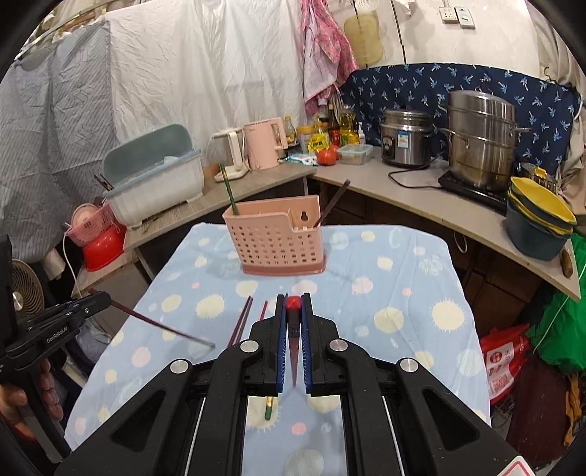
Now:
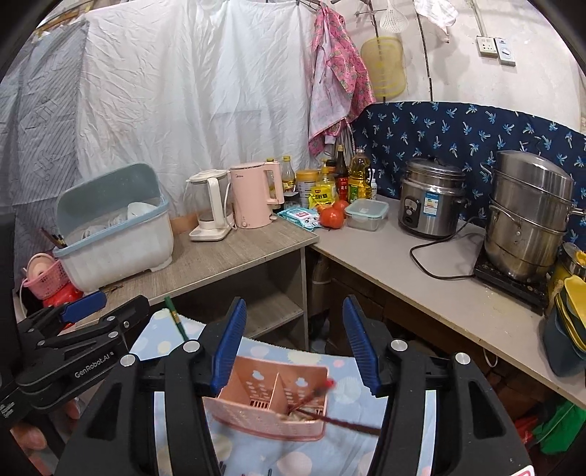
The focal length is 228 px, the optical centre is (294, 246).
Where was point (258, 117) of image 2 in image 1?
[262, 87]
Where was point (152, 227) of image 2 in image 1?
[190, 165]
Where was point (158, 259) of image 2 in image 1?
[194, 191]
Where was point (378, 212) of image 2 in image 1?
[363, 150]
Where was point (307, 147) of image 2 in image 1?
[304, 108]
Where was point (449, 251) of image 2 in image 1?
[423, 175]
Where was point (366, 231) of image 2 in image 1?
[354, 165]
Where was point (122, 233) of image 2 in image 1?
[167, 171]
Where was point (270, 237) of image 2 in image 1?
[279, 171]
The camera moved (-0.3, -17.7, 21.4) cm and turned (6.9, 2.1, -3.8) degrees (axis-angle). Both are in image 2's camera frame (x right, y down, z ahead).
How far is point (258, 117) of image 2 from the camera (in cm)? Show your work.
Same point in image 1: (262, 87)
Lens distortion: too large to triangulate
Depth ≈ 87.0 cm
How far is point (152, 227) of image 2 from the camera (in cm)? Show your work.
Same point in image 1: (190, 165)
Lens distortion: too large to triangulate
Depth ≈ 52.3 cm
